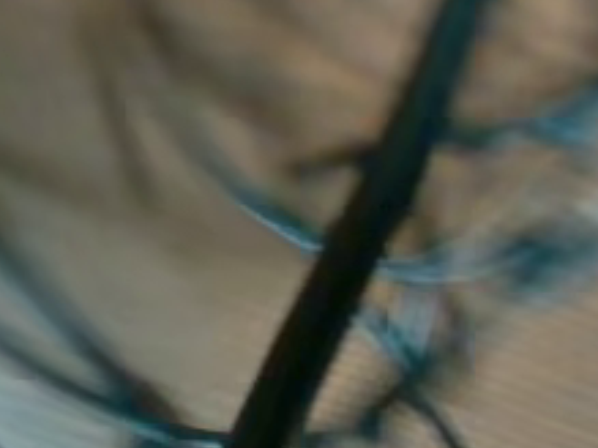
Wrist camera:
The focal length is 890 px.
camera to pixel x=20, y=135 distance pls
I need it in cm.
That's 19.7 centimeters.

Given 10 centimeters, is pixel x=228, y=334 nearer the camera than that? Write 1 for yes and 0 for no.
0

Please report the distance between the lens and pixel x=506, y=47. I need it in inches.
I'd say 9.5 inches.

